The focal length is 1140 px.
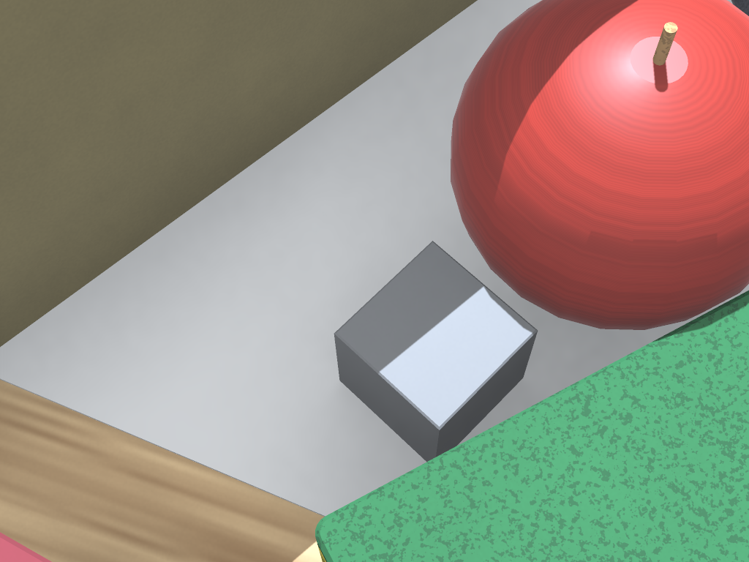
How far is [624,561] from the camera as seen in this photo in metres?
0.216

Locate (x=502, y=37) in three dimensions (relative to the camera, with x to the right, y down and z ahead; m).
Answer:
(0.027, -0.052, 0.244)

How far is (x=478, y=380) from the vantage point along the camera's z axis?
0.780 feet

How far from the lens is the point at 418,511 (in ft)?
0.723

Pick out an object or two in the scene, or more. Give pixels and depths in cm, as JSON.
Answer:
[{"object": "block", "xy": [433, 352], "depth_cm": 24.1}]

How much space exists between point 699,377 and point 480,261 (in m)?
0.070

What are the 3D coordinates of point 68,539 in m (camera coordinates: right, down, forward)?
(-0.069, 0.058, 0.257)

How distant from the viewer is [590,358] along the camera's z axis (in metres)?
0.272

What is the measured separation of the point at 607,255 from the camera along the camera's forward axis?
0.225 m

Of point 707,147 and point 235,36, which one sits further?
point 235,36

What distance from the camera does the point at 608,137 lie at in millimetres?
218

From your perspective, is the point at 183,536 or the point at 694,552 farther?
the point at 183,536

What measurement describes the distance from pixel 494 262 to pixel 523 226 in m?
0.019

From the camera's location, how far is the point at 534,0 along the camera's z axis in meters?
0.316

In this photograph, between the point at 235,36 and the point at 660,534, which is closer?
the point at 660,534

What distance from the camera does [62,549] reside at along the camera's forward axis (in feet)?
0.840

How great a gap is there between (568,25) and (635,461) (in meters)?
0.088

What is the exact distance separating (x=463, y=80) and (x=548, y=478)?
0.407 feet
